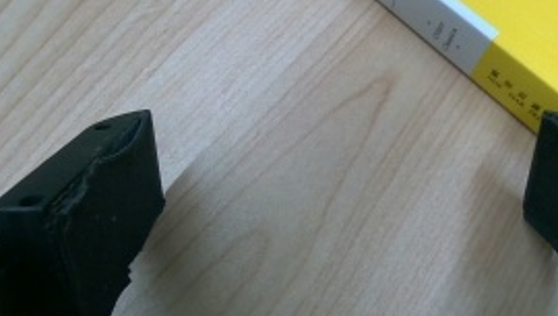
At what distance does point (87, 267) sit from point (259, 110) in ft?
0.181

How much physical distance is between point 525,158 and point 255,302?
2.74 inches

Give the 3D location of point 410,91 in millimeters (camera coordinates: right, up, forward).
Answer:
(33, 16, 109)

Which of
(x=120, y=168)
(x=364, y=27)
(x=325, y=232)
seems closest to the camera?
(x=120, y=168)

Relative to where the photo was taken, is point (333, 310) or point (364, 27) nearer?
point (333, 310)

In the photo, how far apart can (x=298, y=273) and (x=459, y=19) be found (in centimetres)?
6.8

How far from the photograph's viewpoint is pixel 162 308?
93 mm

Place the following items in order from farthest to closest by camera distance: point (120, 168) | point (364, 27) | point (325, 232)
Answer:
1. point (364, 27)
2. point (325, 232)
3. point (120, 168)

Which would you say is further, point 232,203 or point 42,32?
point 42,32

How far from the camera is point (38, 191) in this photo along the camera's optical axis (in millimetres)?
64

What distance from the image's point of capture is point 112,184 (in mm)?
74

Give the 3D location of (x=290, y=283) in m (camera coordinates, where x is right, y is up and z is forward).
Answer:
(0.003, -0.026, 0.093)

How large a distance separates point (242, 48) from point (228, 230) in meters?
0.048

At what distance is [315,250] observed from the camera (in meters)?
0.095

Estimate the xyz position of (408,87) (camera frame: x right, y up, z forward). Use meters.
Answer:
(0.032, 0.018, 0.110)

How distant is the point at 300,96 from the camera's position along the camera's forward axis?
0.110m

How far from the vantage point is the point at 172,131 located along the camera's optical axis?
4.26 inches

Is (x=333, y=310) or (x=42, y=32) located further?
(x=42, y=32)

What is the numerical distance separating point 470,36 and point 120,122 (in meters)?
0.078

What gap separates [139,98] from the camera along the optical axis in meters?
0.112

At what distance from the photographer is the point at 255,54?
115 mm

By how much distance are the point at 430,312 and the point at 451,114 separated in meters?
0.047

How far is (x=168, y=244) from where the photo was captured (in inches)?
3.85
